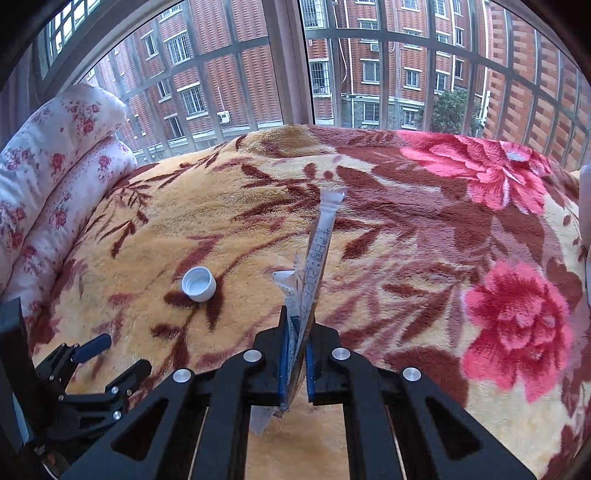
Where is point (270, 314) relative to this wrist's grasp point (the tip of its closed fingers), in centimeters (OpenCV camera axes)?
(-2.4, 1.4, 6.4)

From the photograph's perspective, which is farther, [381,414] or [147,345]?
[147,345]

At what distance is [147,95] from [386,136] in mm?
684

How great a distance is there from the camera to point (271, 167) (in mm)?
334

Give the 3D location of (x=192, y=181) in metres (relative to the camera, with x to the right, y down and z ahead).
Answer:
(-0.182, -0.129, 0.348)

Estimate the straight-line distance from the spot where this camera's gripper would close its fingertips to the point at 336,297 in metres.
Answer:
0.07

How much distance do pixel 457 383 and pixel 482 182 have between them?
12.16 inches

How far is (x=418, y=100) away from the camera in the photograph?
377mm

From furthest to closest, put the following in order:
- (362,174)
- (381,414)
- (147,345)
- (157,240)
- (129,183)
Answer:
(129,183) → (362,174) → (157,240) → (147,345) → (381,414)

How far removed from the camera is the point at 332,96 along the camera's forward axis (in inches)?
16.74

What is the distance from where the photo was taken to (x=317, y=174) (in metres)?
0.31

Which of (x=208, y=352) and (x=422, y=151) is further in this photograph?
(x=422, y=151)

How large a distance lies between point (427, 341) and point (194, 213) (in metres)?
0.32

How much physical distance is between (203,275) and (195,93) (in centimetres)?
55.4

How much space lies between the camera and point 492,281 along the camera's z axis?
0.576ft

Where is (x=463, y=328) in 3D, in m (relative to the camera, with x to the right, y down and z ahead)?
(0.151, 0.066, 0.159)

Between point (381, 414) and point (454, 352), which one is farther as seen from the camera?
point (454, 352)

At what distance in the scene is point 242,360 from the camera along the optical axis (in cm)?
6.7

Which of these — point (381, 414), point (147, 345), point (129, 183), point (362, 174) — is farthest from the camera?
point (129, 183)

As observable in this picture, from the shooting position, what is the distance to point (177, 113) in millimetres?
504

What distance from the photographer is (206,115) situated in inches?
19.96

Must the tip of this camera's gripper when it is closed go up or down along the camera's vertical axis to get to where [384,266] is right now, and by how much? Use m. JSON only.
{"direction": "up", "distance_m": 0.027}

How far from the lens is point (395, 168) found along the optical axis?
0.996ft

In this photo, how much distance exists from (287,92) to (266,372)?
43.4 cm

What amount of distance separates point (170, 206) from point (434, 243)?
37.3 cm

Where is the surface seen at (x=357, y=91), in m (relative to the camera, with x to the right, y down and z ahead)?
(0.135, -0.377, 0.405)

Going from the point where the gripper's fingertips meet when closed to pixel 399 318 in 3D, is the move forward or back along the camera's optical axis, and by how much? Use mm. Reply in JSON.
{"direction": "forward", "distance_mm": 48}
